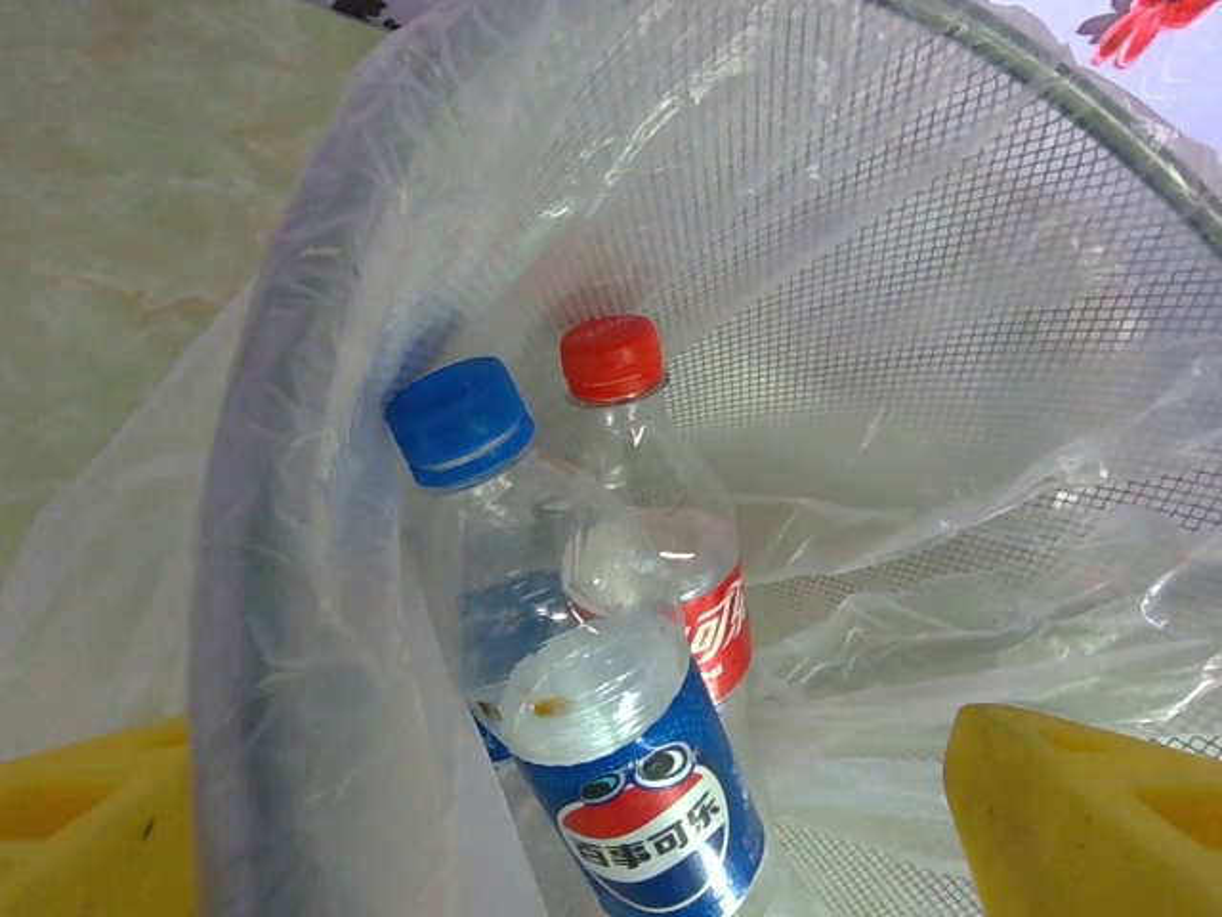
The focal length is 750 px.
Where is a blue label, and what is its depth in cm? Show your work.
Position in the image: (659, 822)
Edge pixels: (579, 863), (738, 774)
Apparent size = sqrt((738 - 579)**2 + (863 - 774)**2) = 182 px
Real size ~ 4.9 cm
Depth = focal length * real size / apparent size = 750 * 4.9 / 182 = 20.2 cm
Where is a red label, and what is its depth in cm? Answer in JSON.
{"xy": [718, 629], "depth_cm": 24.1}
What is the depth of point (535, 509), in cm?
17.6
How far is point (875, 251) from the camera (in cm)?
23.0
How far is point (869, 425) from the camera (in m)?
0.275
